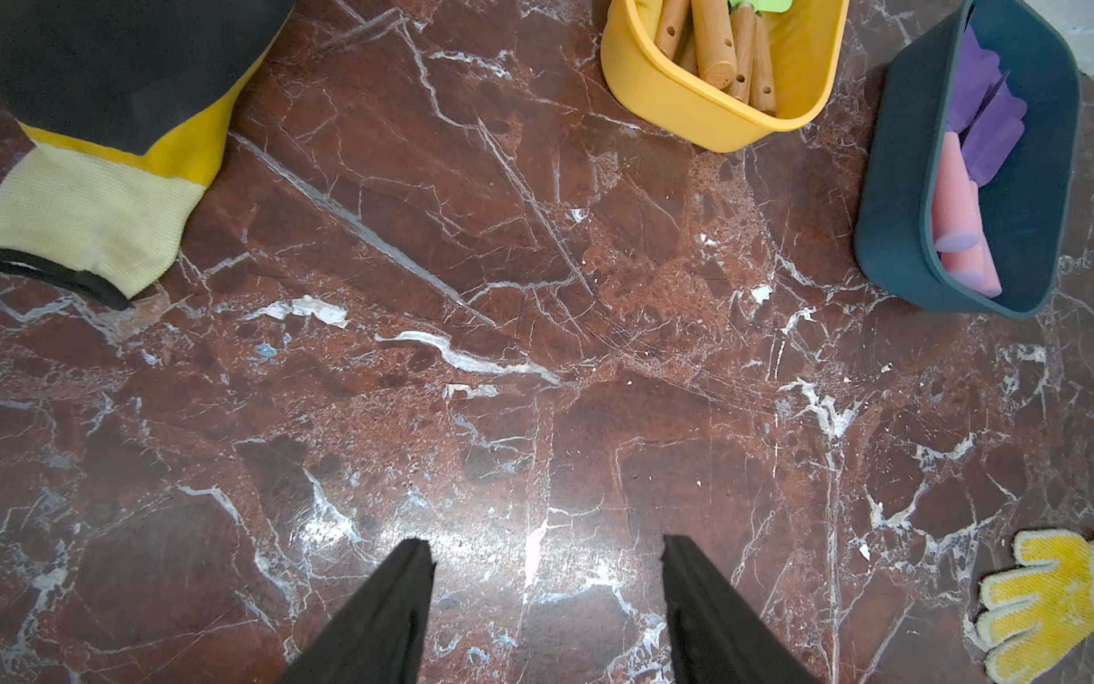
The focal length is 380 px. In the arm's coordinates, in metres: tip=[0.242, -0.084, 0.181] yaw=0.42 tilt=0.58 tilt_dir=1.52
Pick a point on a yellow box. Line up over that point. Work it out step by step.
Yellow box: pixel (680, 100)
Where the gripper would land: (472, 431)
Error right in the image ≈ 0.132 m
Error up in the image ≈ 0.206 m
Image right, in the arm's axes = (cos(yaw), sin(yaw)) = (cos(0.42), sin(0.42)) = (0.913, 0.408)
Image up, in the arm's axes = (-sin(yaw), cos(yaw)) = (-0.408, 0.913)
Move = error right × image right + error up × image up = 0.132 × (0.913, 0.408) + 0.206 × (-0.408, 0.913) = (0.036, 0.242) m
New position = tip + move = (0.242, -0.084) + (0.036, 0.242) = (0.278, 0.158) m
Length of the move = √(0.036² + 0.242²) = 0.245 m
Lined up before the move (within 0.02 m)? 0.245 ≥ 0.02, so no
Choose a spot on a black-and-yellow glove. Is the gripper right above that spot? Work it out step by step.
Black-and-yellow glove: pixel (106, 178)
Where the gripper would land: (472, 431)
Error right in the image ≈ -0.194 m
Error up in the image ≈ 0.138 m
Image right, in the arm's axes = (cos(yaw), sin(yaw)) = (cos(0.42), sin(0.42)) = (0.913, 0.408)
Image up, in the arm's axes = (-sin(yaw), cos(yaw)) = (-0.408, 0.913)
Move = error right × image right + error up × image up = -0.194 × (0.913, 0.408) + 0.138 × (-0.408, 0.913) = (-0.233, 0.047) m
New position = tip + move = (0.242, -0.084) + (-0.233, 0.047) = (0.009, -0.037) m
Length of the move = √((-0.233)² + 0.047²) = 0.238 m
Lined up (within 0.02 m)? 0.238 ≥ 0.02, so no
